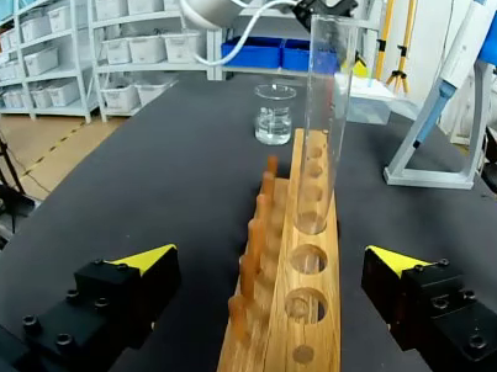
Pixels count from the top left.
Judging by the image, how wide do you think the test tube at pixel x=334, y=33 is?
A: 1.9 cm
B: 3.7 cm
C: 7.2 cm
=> A
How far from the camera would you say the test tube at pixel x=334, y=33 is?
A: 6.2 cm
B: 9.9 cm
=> B
